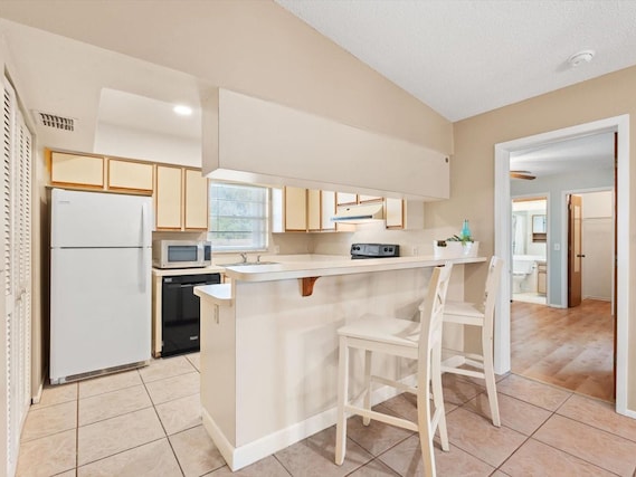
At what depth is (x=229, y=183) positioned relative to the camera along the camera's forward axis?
15.3ft

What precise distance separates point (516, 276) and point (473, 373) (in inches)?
255

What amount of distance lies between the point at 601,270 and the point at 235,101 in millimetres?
7791

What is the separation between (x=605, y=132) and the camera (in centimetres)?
251

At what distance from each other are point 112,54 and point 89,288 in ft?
7.40

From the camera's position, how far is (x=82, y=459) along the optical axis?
1.86 m

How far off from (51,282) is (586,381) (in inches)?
185

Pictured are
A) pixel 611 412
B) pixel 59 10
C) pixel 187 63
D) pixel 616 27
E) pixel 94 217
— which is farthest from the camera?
pixel 94 217

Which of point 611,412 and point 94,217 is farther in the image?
point 94,217

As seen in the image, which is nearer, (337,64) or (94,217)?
(337,64)

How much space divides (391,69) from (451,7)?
653mm

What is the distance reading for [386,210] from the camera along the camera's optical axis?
3.73 m

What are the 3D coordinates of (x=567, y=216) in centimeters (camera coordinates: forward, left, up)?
(592, -445, 40)

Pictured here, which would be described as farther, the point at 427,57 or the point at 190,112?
the point at 190,112

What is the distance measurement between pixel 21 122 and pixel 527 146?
3789 millimetres

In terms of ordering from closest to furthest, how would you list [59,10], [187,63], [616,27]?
[59,10] < [187,63] < [616,27]

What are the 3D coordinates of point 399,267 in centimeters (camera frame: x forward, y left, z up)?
(221, -55, -20)

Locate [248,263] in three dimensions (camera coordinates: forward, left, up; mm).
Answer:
(4644, 981, -349)

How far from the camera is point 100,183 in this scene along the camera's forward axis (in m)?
3.32

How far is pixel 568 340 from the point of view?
4050 millimetres

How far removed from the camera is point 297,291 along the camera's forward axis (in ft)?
6.63

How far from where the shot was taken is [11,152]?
1.67 m

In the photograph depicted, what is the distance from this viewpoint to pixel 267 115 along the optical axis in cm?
198
